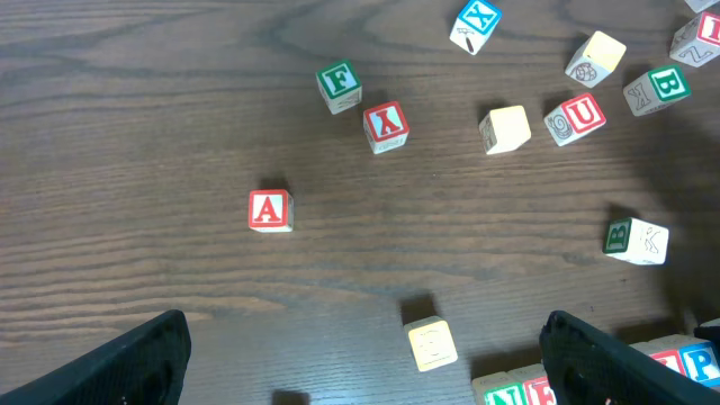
- To pick up the green-lettered cube at (339,80), how wide is it across? Roughly is fine. Say it as you would aloud.
- Three centimetres.
- I'd like to know the width of the yellow-faced cube at (429,331). Roughly is fine. Say it as you would aloud.
- Three centimetres.
- How far back from the lens is the green-lettered cube at (339,80)? Roughly is fine. Say it as you would aloud.
- Thirty-one centimetres.
